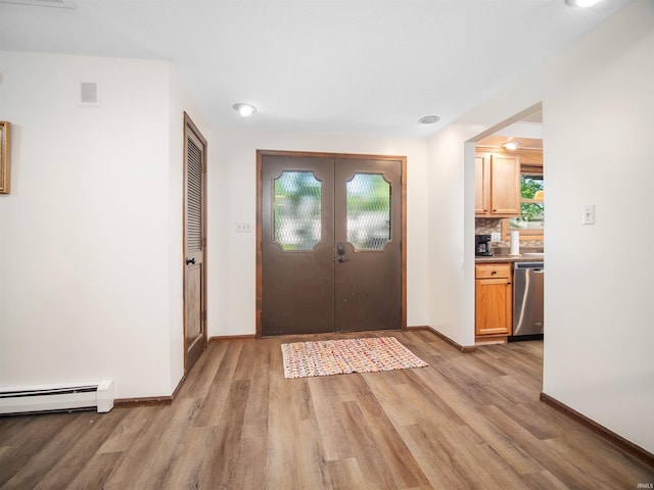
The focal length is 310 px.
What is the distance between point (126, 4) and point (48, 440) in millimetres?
2419

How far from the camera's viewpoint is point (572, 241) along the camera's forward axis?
1.93 meters

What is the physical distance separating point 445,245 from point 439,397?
1721 mm

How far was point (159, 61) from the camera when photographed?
2086 mm

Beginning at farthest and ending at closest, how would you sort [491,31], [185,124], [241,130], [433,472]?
1. [241,130]
2. [185,124]
3. [491,31]
4. [433,472]

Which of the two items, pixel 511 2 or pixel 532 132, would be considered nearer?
pixel 511 2

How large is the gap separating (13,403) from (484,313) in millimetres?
3904

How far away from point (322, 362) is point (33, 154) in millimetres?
2619

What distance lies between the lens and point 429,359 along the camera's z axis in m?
2.88

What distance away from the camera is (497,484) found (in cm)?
140

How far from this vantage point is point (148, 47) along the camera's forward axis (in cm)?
195

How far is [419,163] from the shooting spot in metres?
3.82

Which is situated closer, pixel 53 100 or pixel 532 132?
pixel 53 100

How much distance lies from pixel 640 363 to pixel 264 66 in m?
2.84

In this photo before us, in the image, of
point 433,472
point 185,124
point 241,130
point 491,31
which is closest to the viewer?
point 433,472

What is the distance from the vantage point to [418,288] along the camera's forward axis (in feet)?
12.6

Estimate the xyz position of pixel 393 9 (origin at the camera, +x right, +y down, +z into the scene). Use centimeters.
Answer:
(35, -124, 161)

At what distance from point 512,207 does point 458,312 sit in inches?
60.5

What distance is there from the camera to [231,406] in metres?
2.08

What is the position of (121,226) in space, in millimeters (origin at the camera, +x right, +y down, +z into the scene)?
(-1379, -127, 2051)

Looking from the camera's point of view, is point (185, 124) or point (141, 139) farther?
point (185, 124)

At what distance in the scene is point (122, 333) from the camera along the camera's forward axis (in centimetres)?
207

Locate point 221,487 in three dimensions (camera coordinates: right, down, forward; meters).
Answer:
(-0.48, 1.10, 1.39)
